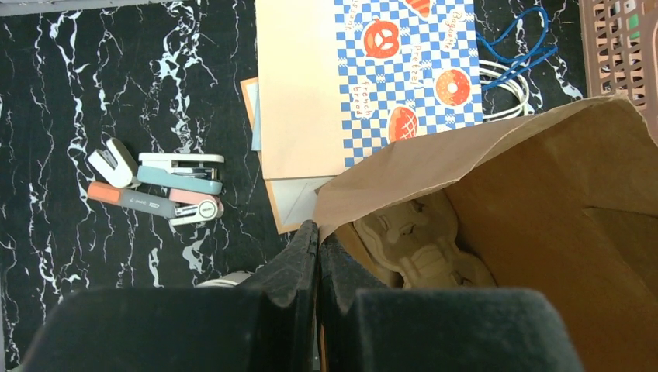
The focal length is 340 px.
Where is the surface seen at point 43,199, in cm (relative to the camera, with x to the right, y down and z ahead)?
(-37.2, 1.4, 44.2)

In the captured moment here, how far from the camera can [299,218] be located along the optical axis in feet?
1.42

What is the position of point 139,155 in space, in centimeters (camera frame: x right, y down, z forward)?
(-23.0, -4.2, 41.7)

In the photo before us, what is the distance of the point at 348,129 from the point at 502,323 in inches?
15.69

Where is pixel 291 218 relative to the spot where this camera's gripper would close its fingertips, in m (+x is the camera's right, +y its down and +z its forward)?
(-0.038, 0.021, 0.284)

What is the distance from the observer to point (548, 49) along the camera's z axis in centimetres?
44.8

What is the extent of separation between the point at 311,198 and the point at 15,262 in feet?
1.32

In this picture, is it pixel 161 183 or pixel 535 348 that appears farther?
pixel 161 183

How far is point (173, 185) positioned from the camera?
415 millimetres

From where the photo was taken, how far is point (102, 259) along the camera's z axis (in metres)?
0.44

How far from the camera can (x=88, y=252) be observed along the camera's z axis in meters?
0.44

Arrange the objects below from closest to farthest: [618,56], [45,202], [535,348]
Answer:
1. [535,348]
2. [618,56]
3. [45,202]

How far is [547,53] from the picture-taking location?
44.9 centimetres

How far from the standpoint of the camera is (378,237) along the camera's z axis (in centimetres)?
36.0

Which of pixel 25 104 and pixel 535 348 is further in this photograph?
pixel 25 104

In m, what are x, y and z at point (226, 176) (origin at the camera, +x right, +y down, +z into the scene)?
(-0.128, -0.017, 0.442)

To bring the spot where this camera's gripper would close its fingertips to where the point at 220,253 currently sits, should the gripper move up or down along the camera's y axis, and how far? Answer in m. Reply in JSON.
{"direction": "down", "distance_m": 0.066}

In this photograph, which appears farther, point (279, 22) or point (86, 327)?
point (279, 22)

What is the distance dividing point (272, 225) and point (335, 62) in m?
0.23

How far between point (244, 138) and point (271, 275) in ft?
1.25

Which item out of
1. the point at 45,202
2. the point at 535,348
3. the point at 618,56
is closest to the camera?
the point at 535,348

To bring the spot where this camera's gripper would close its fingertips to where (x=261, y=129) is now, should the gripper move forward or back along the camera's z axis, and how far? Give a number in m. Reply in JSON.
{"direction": "forward", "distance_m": 0.271}

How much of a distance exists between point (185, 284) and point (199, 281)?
0.02 m

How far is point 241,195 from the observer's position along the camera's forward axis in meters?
0.44

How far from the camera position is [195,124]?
1.462ft

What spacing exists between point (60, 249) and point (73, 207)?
0.06m

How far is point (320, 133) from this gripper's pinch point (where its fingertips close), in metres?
0.28
